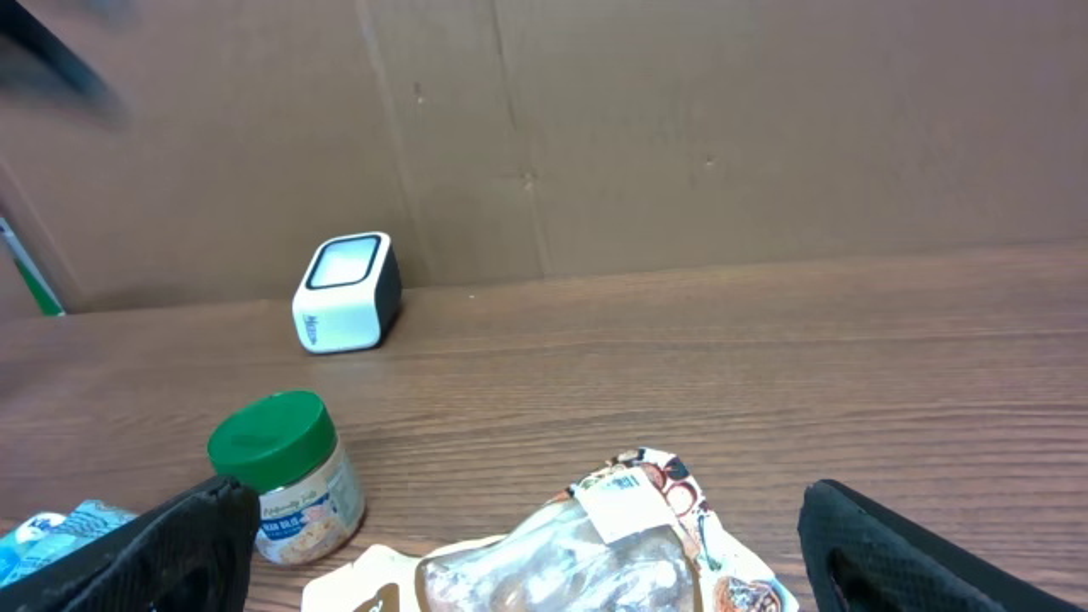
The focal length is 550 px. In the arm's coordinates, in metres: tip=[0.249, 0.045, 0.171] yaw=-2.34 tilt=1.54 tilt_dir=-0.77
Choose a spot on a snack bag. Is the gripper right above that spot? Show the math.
Snack bag: at (624, 546)
Spot straight below the gripper: below the picture
Offset right in the picture ~ 0.015 m
Offset up in the picture ~ 0.114 m
Picture right, in the arm's axes = (cos(yaw), sin(yaw)) = (cos(-2.34), sin(-2.34)) = (-0.696, -0.718)
Picture up, in the arm's axes = (-sin(yaw), cos(yaw)) = (0.718, -0.696)
Move = offset right * picture right + offset up * picture up = 0.015 * (-0.696, -0.718) + 0.114 * (0.718, -0.696) = (0.071, -0.090) m
Target = tip + move = (0.249, 0.045) + (0.071, -0.090) = (0.320, -0.045) m
Length of the move = sqrt(0.071**2 + (-0.090)**2) = 0.115 m
Lined up (within 0.02 m)? 0.115 >= 0.02, so no
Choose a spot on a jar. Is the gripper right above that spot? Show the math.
Jar: at (274, 444)
Spot straight below the gripper: below the picture
Offset right in the picture ~ -0.164 m
Offset up in the picture ~ 0.162 m
Picture right, in the arm's axes = (cos(yaw), sin(yaw)) = (cos(-2.34), sin(-2.34)) = (-0.696, -0.718)
Picture up, in the arm's axes = (-sin(yaw), cos(yaw)) = (0.718, -0.696)
Move = offset right * picture right + offset up * picture up = -0.164 * (-0.696, -0.718) + 0.162 * (0.718, -0.696) = (0.230, 0.005) m
Target = tip + move = (0.249, 0.045) + (0.230, 0.005) = (0.479, 0.050) m
Length of the move = sqrt(0.230**2 + 0.005**2) = 0.230 m
Lined up (within 0.02 m)? 0.230 >= 0.02, so no
